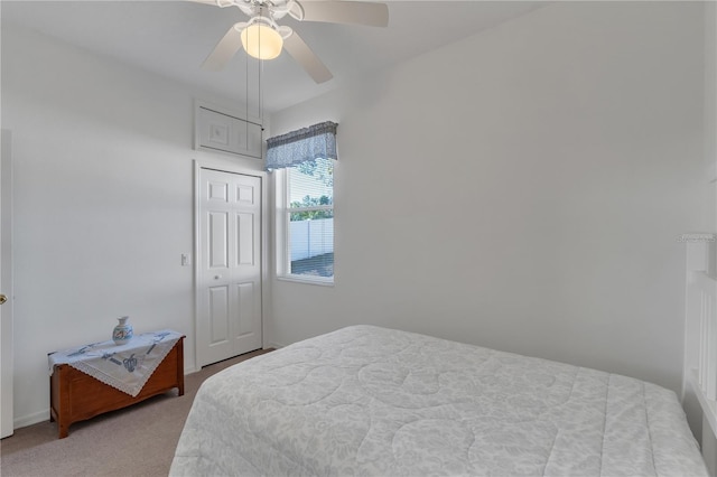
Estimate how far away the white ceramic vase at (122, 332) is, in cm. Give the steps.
Endpoints: (122, 316), (122, 344)
Physical size: about 20.5 cm
Apparent size = 344 - 316 = 28 px
Focal length: about 330 px
Depth = focal length * physical size / apparent size = 330 * 20.5 / 28 = 241.6 cm
